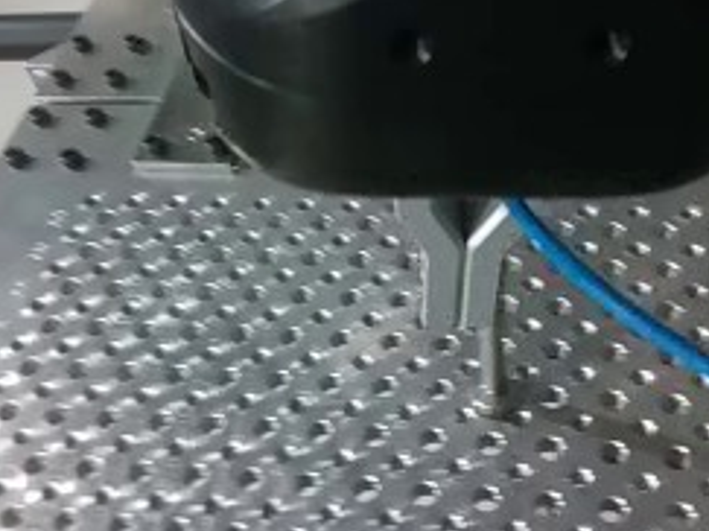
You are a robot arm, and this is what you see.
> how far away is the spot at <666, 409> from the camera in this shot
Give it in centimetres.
29.8cm.
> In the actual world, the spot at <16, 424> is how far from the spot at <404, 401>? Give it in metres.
0.145m.
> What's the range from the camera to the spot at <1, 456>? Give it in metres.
0.327m.
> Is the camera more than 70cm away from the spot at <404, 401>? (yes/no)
No.
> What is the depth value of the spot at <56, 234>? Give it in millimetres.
400mm.
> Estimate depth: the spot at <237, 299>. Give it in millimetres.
359mm.
